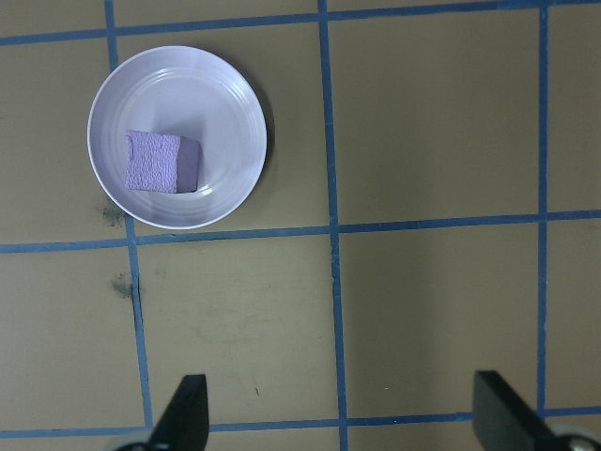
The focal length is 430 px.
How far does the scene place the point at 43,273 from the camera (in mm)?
526

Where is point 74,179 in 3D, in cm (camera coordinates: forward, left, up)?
(51.2, 27.3, 5.1)

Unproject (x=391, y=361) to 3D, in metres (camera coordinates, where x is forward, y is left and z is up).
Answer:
(0.524, -0.103, -0.167)

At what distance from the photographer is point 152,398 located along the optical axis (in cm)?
53.9

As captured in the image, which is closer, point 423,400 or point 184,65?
point 184,65

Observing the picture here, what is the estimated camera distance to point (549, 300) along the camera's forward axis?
510 mm

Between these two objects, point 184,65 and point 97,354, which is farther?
point 97,354

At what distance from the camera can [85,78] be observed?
499 millimetres

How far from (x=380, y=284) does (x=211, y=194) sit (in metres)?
0.224

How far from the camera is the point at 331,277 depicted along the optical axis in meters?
0.516

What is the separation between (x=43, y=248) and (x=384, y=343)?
1.398ft

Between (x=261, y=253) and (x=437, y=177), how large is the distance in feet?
0.729

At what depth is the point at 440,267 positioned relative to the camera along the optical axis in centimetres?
51.0

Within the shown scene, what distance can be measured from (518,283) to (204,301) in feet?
1.225

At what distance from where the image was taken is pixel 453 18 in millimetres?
480

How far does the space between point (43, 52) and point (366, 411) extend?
57.1 cm

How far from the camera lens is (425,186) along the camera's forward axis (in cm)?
50.0

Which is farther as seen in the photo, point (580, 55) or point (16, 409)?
point (16, 409)

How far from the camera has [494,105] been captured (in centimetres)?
48.8

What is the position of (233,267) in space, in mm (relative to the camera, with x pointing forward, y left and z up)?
(518, 86, -53)

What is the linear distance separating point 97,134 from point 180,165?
0.115 m
